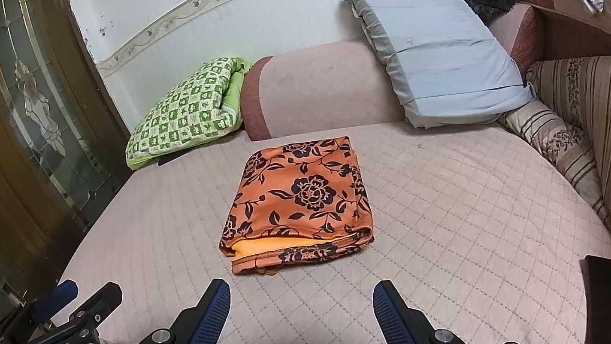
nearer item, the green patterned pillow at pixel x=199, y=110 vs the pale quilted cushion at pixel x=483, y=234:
pale quilted cushion
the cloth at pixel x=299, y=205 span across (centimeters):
24.8
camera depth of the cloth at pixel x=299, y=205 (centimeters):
44.4
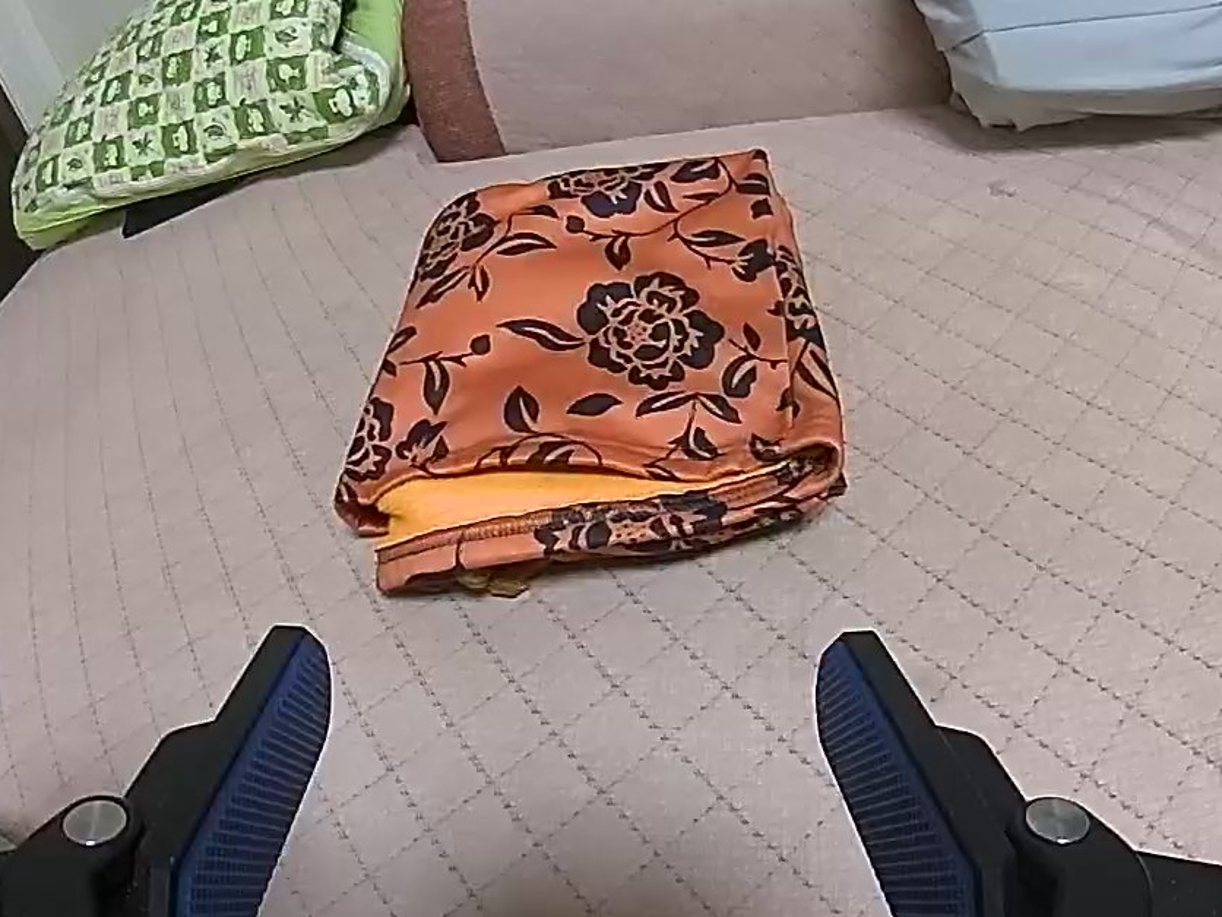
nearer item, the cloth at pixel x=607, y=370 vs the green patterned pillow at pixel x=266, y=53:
cloth
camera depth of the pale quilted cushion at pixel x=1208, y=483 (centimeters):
34.7
